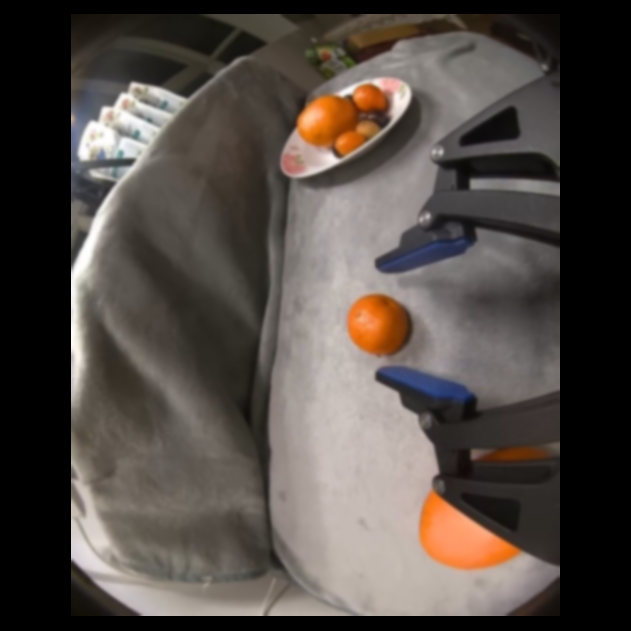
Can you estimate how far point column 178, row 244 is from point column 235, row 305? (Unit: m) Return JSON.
{"estimate_m": 0.083}

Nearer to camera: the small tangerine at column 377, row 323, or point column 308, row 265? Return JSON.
{"estimate": "small tangerine at column 377, row 323"}

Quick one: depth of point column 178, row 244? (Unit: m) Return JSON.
{"estimate_m": 0.169}

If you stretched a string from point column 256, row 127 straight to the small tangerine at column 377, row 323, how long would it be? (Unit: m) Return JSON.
{"estimate_m": 0.327}

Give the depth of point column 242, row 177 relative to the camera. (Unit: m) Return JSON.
{"estimate_m": 0.218}

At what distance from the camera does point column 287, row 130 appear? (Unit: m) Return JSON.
{"estimate_m": 0.280}

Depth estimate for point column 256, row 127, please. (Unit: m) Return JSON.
{"estimate_m": 0.238}

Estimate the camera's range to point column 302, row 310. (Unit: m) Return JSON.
{"estimate_m": 0.201}

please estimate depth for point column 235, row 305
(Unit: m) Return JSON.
{"estimate_m": 0.215}

